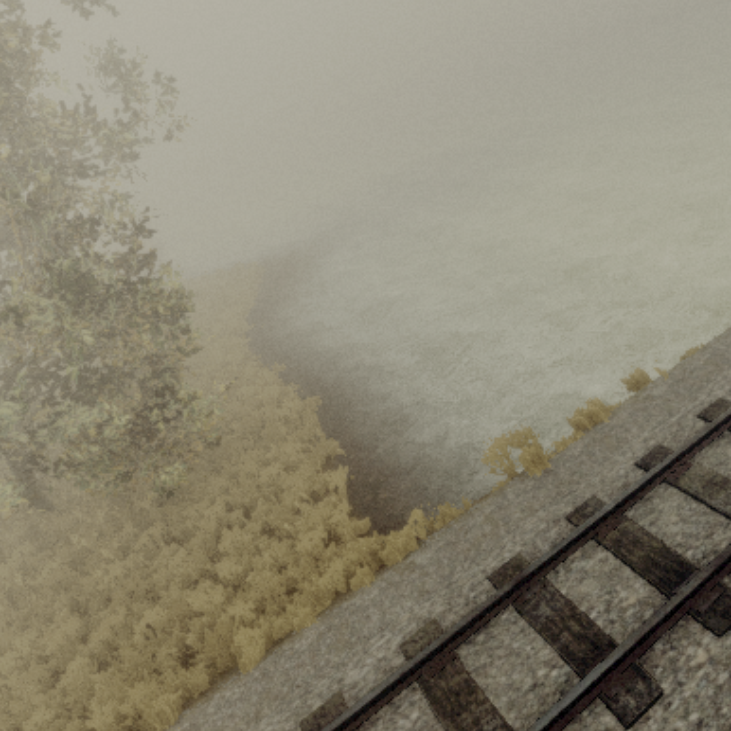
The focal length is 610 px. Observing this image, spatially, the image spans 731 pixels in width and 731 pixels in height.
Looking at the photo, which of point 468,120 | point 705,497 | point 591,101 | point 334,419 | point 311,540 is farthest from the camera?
point 468,120

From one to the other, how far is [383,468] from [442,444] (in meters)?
1.30

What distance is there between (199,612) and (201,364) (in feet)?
36.0

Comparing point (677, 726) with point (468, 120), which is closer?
point (677, 726)

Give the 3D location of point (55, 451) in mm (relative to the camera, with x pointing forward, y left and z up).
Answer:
(18388, 8461, -2226)

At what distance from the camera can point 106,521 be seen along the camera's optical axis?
14.6 metres

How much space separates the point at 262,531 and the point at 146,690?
134 inches

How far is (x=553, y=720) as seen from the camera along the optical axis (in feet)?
21.1

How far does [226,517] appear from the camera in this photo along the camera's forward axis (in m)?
13.1

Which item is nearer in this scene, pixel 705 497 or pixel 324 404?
pixel 705 497

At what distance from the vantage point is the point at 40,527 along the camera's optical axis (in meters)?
14.7

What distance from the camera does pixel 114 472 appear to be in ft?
42.9

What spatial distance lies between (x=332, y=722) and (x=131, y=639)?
448 cm

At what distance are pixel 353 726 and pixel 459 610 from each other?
178cm

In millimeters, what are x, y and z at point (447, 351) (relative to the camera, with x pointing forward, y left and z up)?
(16205, -2281, 450)

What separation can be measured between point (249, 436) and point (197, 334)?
110 inches

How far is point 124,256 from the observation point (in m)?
12.3

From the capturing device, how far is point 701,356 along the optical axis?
10708 millimetres

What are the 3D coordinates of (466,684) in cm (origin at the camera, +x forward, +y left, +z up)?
(732, -121, -357)

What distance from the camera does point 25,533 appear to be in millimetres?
15411

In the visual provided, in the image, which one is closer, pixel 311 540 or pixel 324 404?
pixel 311 540

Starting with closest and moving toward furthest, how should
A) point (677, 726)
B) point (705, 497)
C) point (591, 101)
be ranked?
point (677, 726), point (705, 497), point (591, 101)

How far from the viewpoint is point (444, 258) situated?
22.8 m
